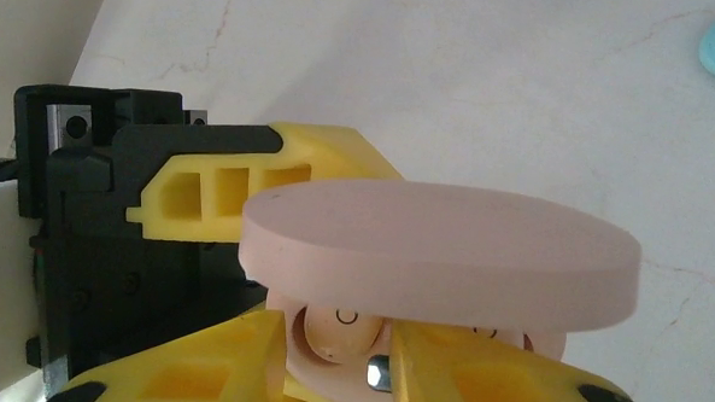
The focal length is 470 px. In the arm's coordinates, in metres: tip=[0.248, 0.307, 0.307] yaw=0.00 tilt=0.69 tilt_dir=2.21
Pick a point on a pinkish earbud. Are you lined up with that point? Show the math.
Pinkish earbud: at (332, 330)
Spot straight below the gripper: (338, 333)
Error right in the image ~ -0.001 m
Error up in the image ~ 0.000 m
Image right, in the arm's axes = (cos(yaw), sin(yaw)) = (cos(0.00), sin(0.00)) = (1.000, 0.000)
Image up, in the arm's axes = (-sin(yaw), cos(yaw)) = (0.000, 1.000)
Move = error right * image right + error up * image up = -0.001 * (1.000, 0.000) + 0.000 * (0.000, 1.000) = (-0.001, 0.000) m
Goal = tip + move = (0.248, 0.307) + (-0.001, 0.000) = (0.247, 0.307) m
Length of the move = sqrt((-0.001)**2 + 0.000**2) = 0.001 m
Lined up (within 0.02 m)? 0.001 < 0.02, so yes
